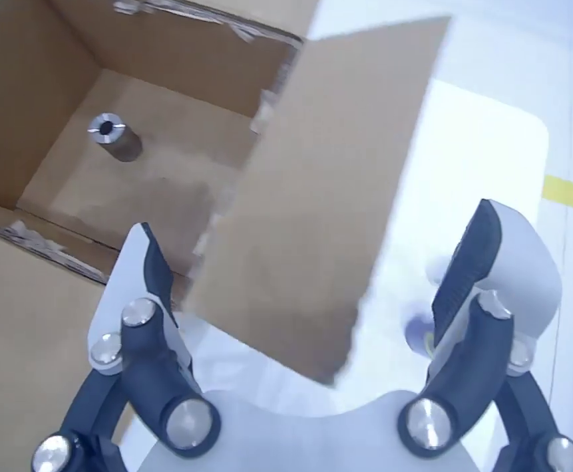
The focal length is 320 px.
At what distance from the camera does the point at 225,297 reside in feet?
0.656

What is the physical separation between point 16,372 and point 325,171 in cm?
21.1

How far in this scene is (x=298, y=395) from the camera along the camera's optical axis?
0.356 m

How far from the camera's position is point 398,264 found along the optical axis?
368 millimetres

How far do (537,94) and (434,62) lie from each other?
4.455 feet

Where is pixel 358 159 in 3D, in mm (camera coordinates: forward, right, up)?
(178, 38, 40)

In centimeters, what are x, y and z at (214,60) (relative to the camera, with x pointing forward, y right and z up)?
(31.9, -7.9, 17.7)

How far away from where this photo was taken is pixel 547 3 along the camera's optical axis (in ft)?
3.868

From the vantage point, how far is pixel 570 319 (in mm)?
899

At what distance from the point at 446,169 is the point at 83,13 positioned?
451mm

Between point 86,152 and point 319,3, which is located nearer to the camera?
point 319,3

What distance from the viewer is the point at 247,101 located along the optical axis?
0.375m

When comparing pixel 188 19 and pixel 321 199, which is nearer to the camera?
pixel 321 199

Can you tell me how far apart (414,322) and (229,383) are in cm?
20.5

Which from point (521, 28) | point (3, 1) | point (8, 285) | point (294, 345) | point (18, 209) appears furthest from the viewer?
point (521, 28)

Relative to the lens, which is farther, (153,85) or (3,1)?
(153,85)

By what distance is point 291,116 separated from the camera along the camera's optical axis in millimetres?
224

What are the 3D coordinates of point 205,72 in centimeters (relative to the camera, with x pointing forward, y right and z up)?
(34.9, -9.5, 17.8)

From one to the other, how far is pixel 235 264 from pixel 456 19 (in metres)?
1.523

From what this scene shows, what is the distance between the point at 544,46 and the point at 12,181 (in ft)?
5.752

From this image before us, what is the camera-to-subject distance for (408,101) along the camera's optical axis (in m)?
0.170

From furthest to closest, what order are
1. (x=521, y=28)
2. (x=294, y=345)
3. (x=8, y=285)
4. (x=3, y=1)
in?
1. (x=521, y=28)
2. (x=3, y=1)
3. (x=8, y=285)
4. (x=294, y=345)

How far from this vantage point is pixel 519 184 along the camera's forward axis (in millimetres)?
380
